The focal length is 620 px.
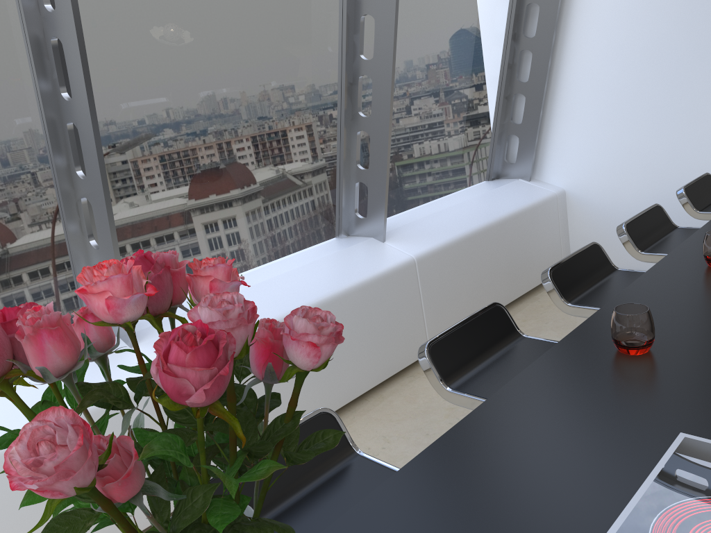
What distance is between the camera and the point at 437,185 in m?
4.26

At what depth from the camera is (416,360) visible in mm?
3474

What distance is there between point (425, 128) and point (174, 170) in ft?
5.86

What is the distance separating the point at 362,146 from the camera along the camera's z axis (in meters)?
3.58

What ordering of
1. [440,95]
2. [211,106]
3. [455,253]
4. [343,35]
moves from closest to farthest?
[211,106] < [343,35] < [455,253] < [440,95]

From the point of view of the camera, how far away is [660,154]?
12.8 ft

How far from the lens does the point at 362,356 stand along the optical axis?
10.4 feet

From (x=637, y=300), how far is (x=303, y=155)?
6.55 feet

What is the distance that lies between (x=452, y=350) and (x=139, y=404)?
1306 millimetres

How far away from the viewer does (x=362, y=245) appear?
11.4 feet

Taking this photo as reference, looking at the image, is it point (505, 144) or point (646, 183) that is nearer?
point (646, 183)

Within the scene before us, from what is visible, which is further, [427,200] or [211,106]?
[427,200]

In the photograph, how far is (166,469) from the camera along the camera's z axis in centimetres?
64

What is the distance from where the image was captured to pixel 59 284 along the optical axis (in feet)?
8.44

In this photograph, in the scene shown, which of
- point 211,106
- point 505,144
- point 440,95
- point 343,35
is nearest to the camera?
point 211,106

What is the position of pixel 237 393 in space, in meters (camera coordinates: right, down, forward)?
(-0.12, 0.13, 0.63)

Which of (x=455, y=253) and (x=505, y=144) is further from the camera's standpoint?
(x=505, y=144)

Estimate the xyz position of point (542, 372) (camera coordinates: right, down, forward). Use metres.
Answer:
(0.44, 0.25, 1.44)

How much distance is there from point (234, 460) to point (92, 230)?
7.38 feet

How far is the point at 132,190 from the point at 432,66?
6.64 feet

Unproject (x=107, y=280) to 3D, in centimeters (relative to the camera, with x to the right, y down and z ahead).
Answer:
(-21, 1, 52)

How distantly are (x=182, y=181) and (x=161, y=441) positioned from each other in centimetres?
248

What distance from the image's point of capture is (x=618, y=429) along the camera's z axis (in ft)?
3.86
